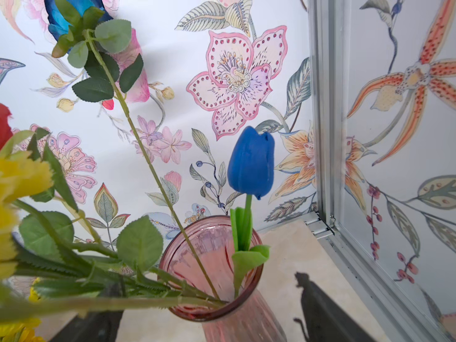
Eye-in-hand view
Operator: In the wrist camera image, what side-to-side and up-down translation aligns the tool tip with the pink vase? Report lengths in metres.
Robot: 0.033 m right, 0.132 m down
Operator: In the wrist camera image, what side-to-side and up-down translation aligns the tool tip with the blue tulip at [251, 160]? Report lengths in metres.
Robot: 0.026 m right, 0.037 m up
Operator: In gripper-forward terms, how far away is the blue tulip at [251, 160] from the tips? Report lengths in metres.
Robot: around 0.064 m
Operator: Along the approach direction, how far is the pink vase past the fingertips? Report lengths in metres.
Robot: around 0.055 m
